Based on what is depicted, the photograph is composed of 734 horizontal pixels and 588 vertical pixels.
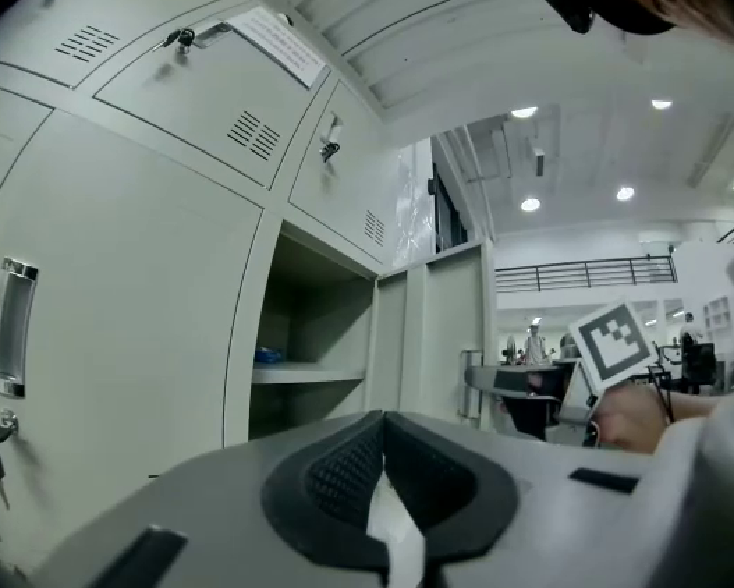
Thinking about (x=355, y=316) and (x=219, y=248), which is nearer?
(x=219, y=248)

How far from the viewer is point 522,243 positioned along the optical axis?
5.453m

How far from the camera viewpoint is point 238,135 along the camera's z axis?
0.747 feet

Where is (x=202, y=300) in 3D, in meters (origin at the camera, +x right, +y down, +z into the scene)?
(-0.172, 0.004, 0.193)

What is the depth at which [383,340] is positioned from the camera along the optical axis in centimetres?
42.5

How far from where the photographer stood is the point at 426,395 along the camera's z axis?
0.316 metres

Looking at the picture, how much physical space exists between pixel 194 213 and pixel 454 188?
17.435 feet

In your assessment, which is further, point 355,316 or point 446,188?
point 446,188

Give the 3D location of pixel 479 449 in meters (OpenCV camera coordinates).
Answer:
(0.041, 0.057, 0.059)

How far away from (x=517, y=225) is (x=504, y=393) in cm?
731.5

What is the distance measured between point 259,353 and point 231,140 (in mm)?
371

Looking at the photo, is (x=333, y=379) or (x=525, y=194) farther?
(x=525, y=194)

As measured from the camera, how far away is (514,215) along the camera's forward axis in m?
5.267

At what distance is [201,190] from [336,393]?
497mm

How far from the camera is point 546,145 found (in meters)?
3.065

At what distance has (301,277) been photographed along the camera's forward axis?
1.795ft

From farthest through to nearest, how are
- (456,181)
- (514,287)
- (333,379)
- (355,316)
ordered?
(514,287) → (456,181) → (355,316) → (333,379)

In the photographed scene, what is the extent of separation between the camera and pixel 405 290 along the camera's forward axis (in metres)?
0.415

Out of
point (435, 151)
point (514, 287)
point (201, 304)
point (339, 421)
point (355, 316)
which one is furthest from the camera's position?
point (514, 287)

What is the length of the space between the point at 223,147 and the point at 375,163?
0.377 metres

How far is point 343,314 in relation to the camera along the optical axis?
1.805 ft

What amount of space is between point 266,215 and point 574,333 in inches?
14.33

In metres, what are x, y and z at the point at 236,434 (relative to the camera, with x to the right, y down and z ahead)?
(-0.154, 0.158, 0.194)
